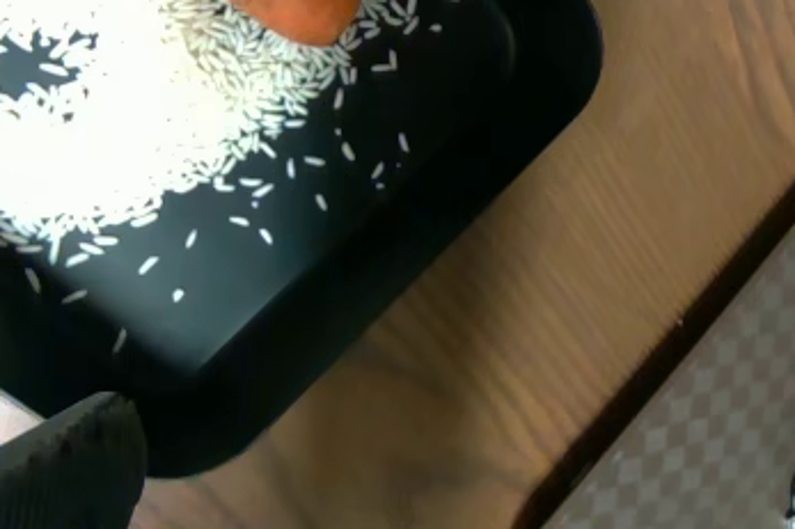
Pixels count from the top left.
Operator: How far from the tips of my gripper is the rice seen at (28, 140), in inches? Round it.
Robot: That's about 7 inches.
